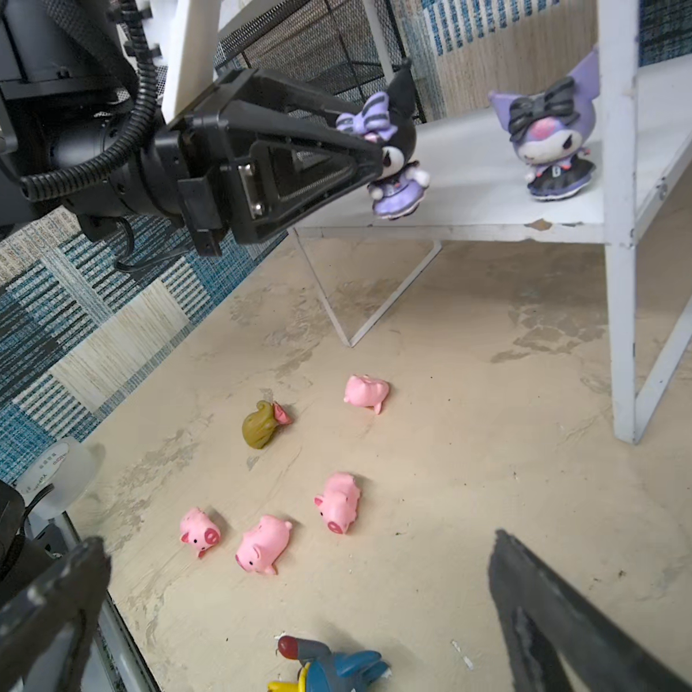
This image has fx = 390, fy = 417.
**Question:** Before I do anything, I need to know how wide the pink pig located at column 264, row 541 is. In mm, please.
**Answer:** 34 mm

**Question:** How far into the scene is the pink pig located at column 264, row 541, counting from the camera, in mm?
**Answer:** 320 mm

